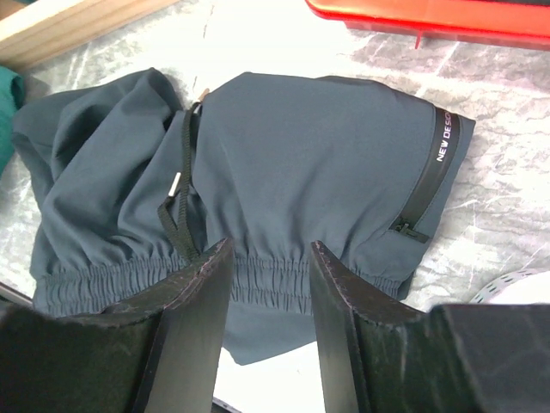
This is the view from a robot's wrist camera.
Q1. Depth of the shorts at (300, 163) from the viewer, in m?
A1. Roughly 0.224 metres.

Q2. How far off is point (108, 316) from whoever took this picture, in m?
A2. 0.065 metres or so.

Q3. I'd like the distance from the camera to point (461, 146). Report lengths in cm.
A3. About 19.9 centimetres from the camera.

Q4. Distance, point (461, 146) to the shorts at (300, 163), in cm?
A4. I'd say 9.8 centimetres.

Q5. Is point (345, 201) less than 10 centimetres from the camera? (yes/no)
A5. No

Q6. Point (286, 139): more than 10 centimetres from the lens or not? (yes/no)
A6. Yes

